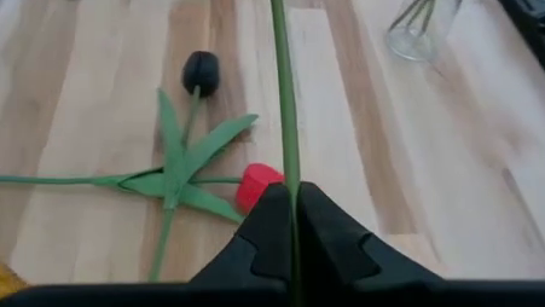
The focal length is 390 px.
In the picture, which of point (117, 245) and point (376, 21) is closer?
point (117, 245)

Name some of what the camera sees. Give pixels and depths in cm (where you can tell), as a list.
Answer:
- black tulip (202,70): 33.8 cm
- red tulip (260,184)

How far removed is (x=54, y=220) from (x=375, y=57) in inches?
13.03

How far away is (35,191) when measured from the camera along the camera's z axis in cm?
28.9

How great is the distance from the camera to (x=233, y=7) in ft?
1.411

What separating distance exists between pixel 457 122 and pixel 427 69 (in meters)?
0.070

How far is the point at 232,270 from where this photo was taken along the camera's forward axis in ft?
0.201

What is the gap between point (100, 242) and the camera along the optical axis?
0.900ft

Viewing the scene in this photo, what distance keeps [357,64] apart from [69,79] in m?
0.281

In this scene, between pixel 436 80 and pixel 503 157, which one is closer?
pixel 503 157

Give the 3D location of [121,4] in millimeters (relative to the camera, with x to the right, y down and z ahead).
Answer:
(-167, -165, 415)

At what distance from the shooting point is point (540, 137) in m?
0.372

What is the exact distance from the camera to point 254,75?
377 mm

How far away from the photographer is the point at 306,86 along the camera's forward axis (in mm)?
376

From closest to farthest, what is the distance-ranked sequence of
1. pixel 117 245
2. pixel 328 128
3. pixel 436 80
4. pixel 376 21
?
pixel 117 245, pixel 328 128, pixel 436 80, pixel 376 21

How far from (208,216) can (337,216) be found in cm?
22.2

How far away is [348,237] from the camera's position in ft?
0.241

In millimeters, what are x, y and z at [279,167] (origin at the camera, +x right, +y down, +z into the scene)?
(5, 11, 324)
